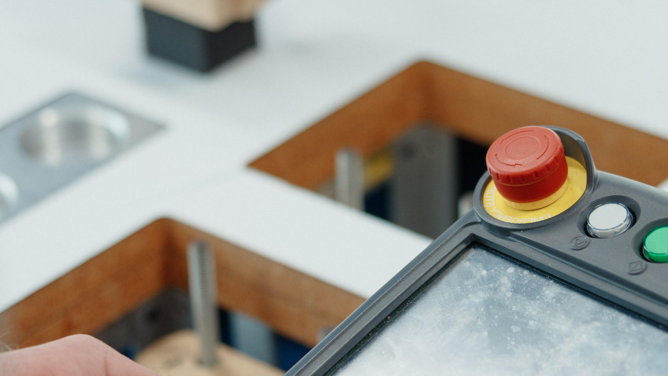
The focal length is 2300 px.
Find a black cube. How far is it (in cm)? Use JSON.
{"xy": [195, 40], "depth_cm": 114.8}
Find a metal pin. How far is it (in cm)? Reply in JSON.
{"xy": [204, 302], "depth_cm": 106.8}
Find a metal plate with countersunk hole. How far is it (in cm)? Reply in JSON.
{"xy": [26, 163], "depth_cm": 110.3}
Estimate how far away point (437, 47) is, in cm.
116.7
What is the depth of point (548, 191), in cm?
87.0
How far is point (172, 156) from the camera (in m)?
1.10
